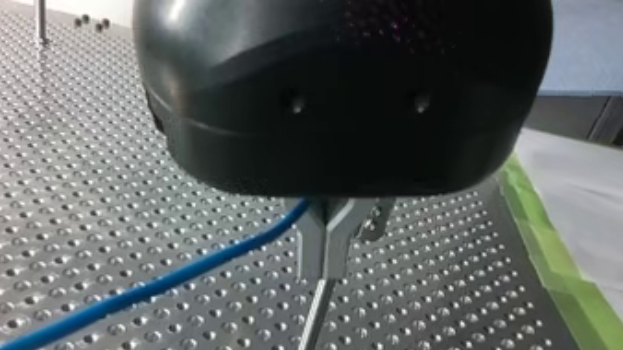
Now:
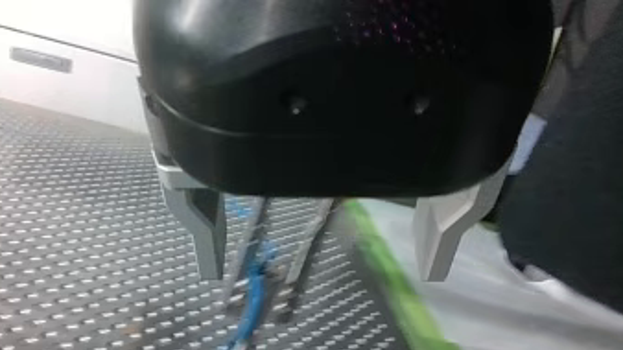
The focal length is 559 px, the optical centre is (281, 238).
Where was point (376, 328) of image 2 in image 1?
[500, 261]
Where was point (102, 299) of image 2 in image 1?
[223, 217]
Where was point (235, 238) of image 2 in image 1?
hidden
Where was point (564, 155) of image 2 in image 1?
out of view
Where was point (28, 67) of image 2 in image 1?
out of view
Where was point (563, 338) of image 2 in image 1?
out of view
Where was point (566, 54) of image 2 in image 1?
out of view
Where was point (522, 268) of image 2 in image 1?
out of view
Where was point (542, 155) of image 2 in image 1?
out of view
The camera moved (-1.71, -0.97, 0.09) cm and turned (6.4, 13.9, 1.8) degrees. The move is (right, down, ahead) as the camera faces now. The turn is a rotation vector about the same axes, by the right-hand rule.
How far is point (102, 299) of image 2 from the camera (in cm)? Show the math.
In image 1: (223, 217)
Lens distortion: small
With the camera's turn undone = (223, 217) rotated by (-6.4, -13.9, -1.8) degrees = (79, 285)
Parallax in x = 79 - 102 = -23 px
Pixels from centre = 79 - 281 = -202 px
Depth = (focal length · move right - pixels from centre · move ahead) / parallax = (559 · (-1.71) - (-202) · 0.09) / (-23) = (-955.89 - (-18.18)) / (-23) = -937.71 / (-23) = 40.8 cm
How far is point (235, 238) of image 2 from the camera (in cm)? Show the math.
In image 1: hidden, so can't triangulate
Estimated depth ≈ 57.0 cm
